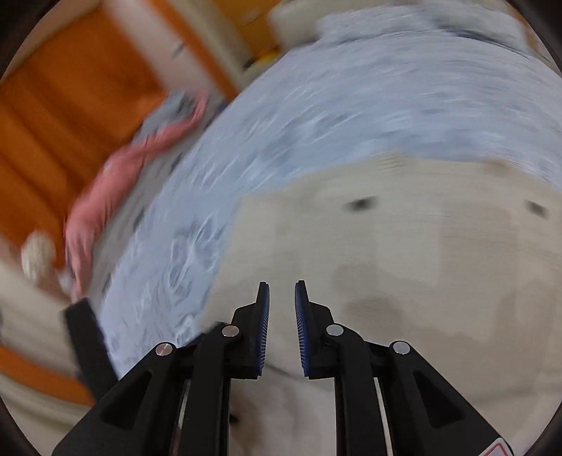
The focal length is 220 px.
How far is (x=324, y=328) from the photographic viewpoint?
0.279 ft

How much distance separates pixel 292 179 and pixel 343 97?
241 millimetres

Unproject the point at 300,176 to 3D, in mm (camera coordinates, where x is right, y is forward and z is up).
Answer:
(24, 280, 78)

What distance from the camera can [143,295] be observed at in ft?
1.039

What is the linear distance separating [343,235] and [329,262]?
3.0 centimetres

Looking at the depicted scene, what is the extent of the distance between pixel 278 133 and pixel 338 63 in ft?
1.350

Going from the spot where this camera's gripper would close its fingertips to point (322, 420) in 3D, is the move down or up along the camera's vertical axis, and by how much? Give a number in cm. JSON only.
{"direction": "down", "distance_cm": 10.5}

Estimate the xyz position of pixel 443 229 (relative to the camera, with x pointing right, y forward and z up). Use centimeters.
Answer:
(14.3, 15.5, 0.6)

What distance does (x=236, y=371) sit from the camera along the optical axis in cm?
6.6

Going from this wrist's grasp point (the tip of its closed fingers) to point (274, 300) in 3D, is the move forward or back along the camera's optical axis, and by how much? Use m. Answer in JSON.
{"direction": "forward", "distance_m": 0.071}

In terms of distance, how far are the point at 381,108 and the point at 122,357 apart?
0.630 metres

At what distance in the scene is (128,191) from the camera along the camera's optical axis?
1.035 metres

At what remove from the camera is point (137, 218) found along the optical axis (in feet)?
3.621

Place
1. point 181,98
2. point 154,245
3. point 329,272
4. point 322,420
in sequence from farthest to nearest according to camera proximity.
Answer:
point 181,98
point 154,245
point 329,272
point 322,420

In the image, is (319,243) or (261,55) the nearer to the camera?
(319,243)

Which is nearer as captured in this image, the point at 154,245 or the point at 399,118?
the point at 399,118

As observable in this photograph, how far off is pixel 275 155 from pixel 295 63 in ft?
2.323

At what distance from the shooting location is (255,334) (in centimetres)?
8.2

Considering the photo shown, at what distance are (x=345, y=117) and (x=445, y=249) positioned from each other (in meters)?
0.276

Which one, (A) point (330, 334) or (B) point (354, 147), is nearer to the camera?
(A) point (330, 334)

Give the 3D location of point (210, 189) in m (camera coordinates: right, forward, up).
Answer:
(-0.133, 0.379, 0.086)

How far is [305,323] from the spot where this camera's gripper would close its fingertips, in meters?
0.044

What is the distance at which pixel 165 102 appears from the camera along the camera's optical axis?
3.996ft

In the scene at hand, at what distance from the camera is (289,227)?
0.240 metres

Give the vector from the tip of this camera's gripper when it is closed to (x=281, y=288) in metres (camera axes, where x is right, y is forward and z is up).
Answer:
(-0.002, 0.075, -0.013)

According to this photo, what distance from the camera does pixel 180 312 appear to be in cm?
25.4

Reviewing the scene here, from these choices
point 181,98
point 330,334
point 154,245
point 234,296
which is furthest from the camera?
point 181,98
